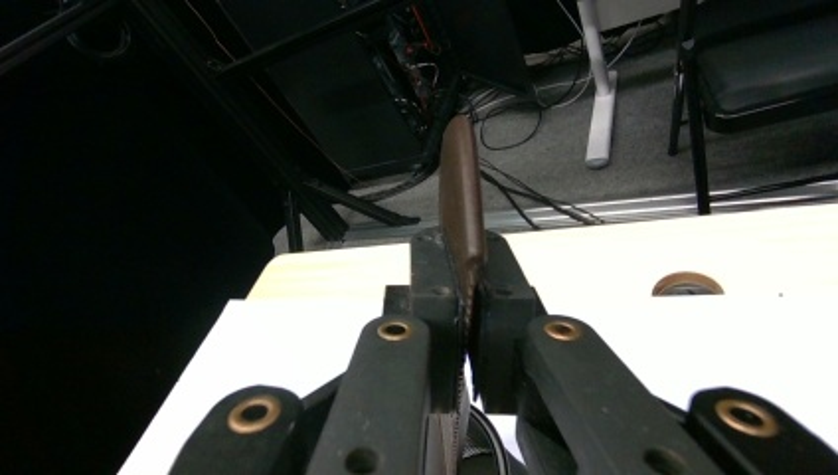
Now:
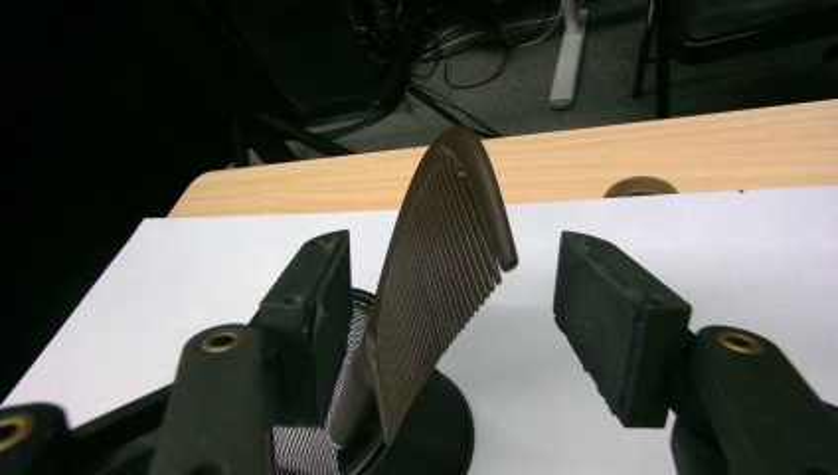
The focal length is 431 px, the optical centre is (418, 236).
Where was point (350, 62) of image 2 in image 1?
[393, 131]
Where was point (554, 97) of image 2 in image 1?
[590, 157]
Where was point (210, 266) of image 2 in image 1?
[294, 348]
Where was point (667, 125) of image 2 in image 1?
[706, 221]
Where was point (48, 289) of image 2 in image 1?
[124, 353]
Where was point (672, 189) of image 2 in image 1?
[717, 285]
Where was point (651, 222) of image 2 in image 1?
[699, 321]
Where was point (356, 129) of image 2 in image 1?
[399, 191]
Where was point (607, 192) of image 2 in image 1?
[655, 287]
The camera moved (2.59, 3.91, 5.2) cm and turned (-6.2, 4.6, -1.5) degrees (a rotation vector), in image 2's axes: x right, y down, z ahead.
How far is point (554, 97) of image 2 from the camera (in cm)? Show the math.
In image 1: (590, 157)
Lens distortion: small
Corrected for the turn = (590, 157) rotated by (6.2, -4.6, 1.5) degrees = (557, 115)
Disparity in y = 115 − 97 = 18 px
Pixels from centre = 115 − 236 = -121 px
Depth = (focal length × move down − pixels from centre × move ahead) ÷ disparity = (431 × 3.91 − (-121) × 5.2) ÷ 18 = (1685.21 − (-629.2)) ÷ 18 = 2314.41 ÷ 18 = 128.6 cm
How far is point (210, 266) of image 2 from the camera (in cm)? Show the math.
In image 1: (294, 348)
Lens distortion: small
Corrected for the turn = (294, 348) rotated by (6.2, -4.6, 1.5) degrees = (256, 298)
Disparity in x = 256 − 210 = 46 px
Pixels from centre = 256 − 418 = -162 px
Depth = (focal length × move right − pixels from centre × move ahead) ÷ disparity = (431 × 2.59 − (-162) × 5.2) ÷ 46 = (1116.29 − (-842.4)) ÷ 46 = 1958.69 ÷ 46 = 42.6 cm
